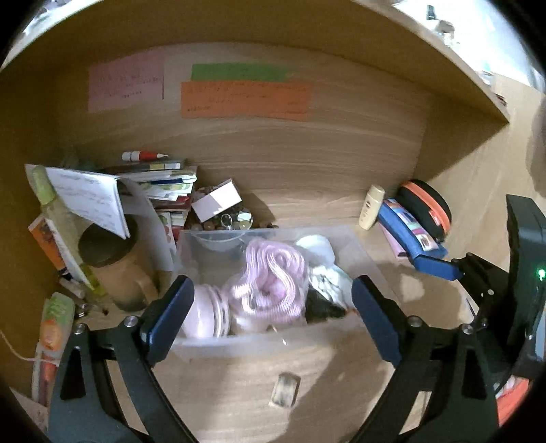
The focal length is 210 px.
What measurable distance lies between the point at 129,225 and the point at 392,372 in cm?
39.1

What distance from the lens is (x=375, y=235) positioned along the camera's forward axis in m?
0.429

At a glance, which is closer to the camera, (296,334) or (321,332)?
(296,334)

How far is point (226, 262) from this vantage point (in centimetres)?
32.9

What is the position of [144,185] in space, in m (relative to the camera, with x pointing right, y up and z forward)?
(-0.168, 0.045, 0.235)

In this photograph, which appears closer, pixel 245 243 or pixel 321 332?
pixel 321 332

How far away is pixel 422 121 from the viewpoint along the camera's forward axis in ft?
1.174

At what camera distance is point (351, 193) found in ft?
1.442

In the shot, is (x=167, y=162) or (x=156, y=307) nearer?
(x=156, y=307)

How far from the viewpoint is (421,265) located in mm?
178

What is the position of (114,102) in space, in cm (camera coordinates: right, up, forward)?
(-25.6, 19.1, 22.5)

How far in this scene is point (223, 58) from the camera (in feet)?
0.782

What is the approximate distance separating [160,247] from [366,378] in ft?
1.102

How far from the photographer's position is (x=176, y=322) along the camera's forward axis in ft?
0.267

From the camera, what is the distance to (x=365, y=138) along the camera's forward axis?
1.206ft

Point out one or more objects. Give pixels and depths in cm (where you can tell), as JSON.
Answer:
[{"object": "black-orange round case", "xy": [430, 208], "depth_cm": 33.6}, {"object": "coiled pink rope", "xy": [270, 275]}, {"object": "blue pencil case", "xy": [413, 232], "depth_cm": 34.3}, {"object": "cream bottle", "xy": [370, 211], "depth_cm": 41.8}, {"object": "clear plastic bin", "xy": [259, 344]}, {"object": "white box", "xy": [218, 201], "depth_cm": 30.1}]

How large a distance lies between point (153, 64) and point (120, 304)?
352 millimetres

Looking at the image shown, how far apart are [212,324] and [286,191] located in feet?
0.957
